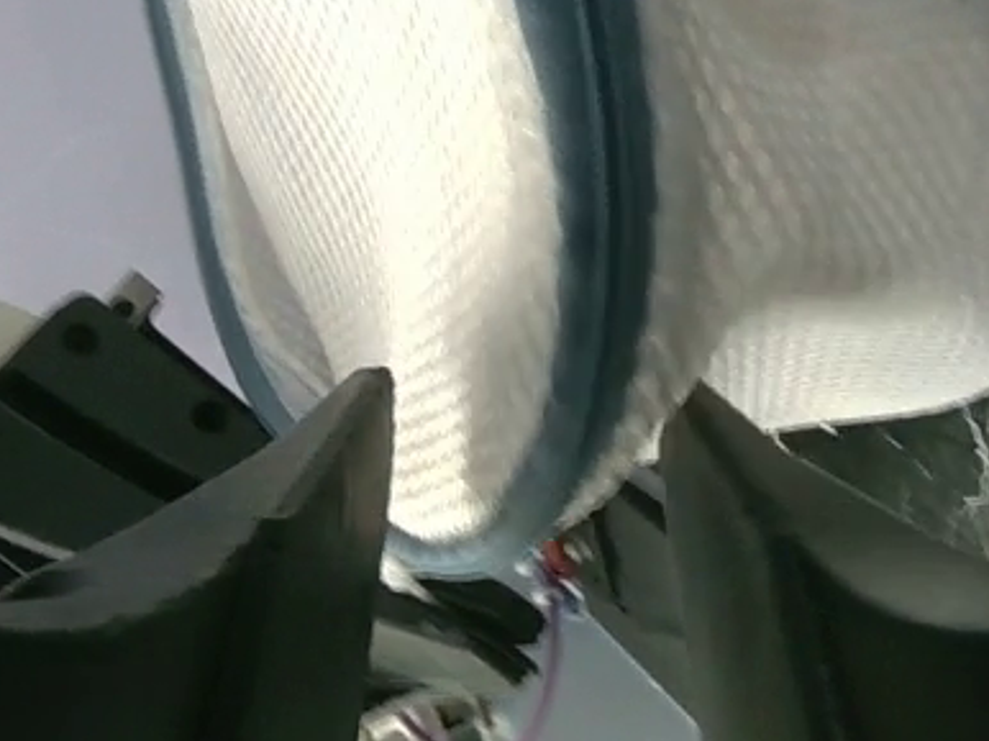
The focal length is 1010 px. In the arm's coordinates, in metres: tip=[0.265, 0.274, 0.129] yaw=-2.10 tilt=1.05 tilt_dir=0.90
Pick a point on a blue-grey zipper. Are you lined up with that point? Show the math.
Blue-grey zipper: pixel (575, 24)
Where the gripper would land if lowered straight down: (521, 395)
Offset right in the image ≈ 0.004 m
Offset up in the image ≈ 0.062 m
Image right, in the arm's axes = (cos(yaw), sin(yaw)) = (cos(-2.10), sin(-2.10)) = (-0.505, -0.863)
Image up, in the arm's axes = (-sin(yaw), cos(yaw)) = (0.863, -0.505)
Move = offset right · image right + offset up · image up = 0.004 · (-0.505, -0.863) + 0.062 · (0.863, -0.505) = (0.051, -0.035) m
Target = tip + move = (0.265, 0.274) + (0.051, -0.035) = (0.316, 0.239) m
Length of the move = √(0.051² + (-0.035)²) = 0.062 m
Lined up (within 0.02 m)? 0.062 ≥ 0.02, so no
